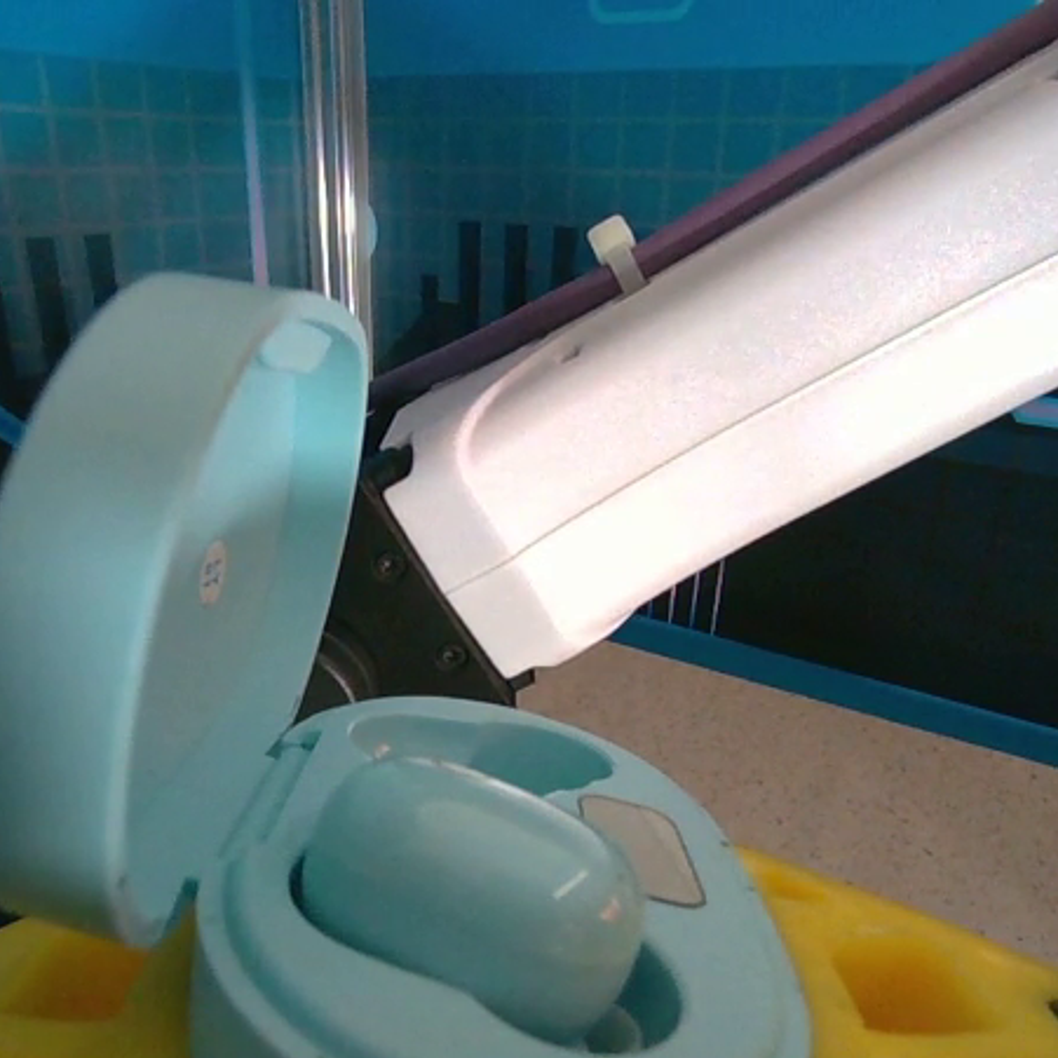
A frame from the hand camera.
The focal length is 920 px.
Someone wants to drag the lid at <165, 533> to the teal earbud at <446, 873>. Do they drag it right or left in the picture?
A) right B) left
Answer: A)
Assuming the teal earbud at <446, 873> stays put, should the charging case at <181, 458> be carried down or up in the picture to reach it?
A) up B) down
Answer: B)
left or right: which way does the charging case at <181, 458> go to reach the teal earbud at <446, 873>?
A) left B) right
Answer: B)
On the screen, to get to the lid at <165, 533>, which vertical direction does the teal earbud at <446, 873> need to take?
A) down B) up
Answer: B)
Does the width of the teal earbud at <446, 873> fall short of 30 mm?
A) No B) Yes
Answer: B)
